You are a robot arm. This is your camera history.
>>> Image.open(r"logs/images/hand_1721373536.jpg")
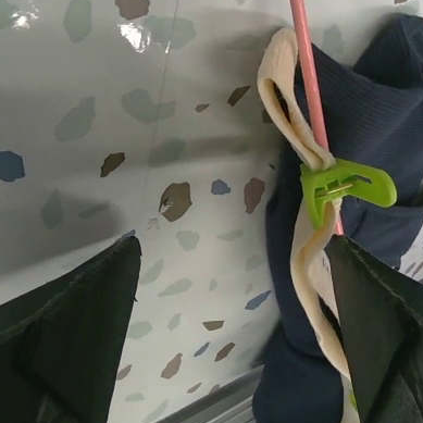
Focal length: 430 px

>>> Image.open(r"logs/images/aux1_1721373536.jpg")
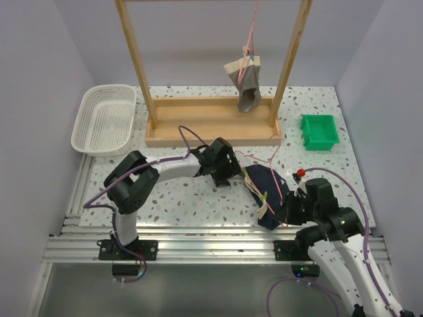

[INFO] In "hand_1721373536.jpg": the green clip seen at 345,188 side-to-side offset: 1.4 inches right
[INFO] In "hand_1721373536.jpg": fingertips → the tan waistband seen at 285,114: 1.9 inches
